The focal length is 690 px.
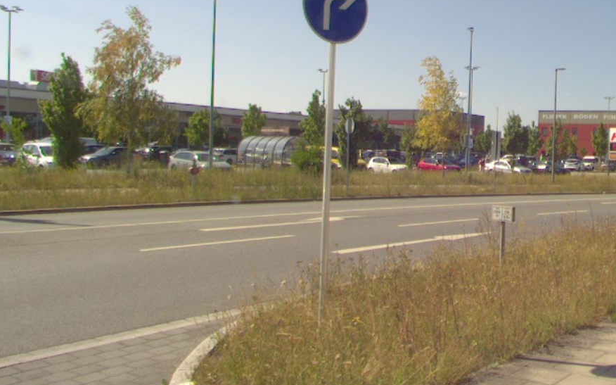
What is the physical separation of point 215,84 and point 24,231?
81.0 feet

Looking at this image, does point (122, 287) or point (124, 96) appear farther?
point (124, 96)

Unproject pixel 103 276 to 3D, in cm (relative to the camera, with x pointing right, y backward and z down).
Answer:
(-241, -911, 96)

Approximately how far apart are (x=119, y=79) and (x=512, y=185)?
748 inches

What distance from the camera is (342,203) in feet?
71.8

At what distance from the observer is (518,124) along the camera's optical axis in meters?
50.5

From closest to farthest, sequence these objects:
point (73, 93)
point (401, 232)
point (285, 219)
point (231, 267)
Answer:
point (231, 267)
point (401, 232)
point (285, 219)
point (73, 93)

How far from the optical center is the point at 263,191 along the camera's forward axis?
927 inches

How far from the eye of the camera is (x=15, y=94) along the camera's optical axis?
71.8m

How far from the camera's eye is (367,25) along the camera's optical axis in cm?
589

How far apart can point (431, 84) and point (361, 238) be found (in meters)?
27.7

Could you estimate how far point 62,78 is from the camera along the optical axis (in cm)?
3156

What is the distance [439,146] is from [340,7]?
33.3 metres

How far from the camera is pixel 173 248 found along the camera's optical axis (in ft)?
37.4

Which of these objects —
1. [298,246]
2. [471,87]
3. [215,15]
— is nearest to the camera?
[298,246]

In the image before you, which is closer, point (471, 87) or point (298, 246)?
point (298, 246)

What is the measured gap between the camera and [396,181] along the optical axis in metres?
29.9

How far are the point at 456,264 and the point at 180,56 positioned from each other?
68.1 feet

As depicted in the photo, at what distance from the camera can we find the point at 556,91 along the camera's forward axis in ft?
136

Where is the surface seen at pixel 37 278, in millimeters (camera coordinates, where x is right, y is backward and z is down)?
(-3063, -8915, 941)

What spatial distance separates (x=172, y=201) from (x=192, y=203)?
0.51 meters

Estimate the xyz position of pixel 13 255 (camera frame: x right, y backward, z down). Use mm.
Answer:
(-3873, -10385, 796)
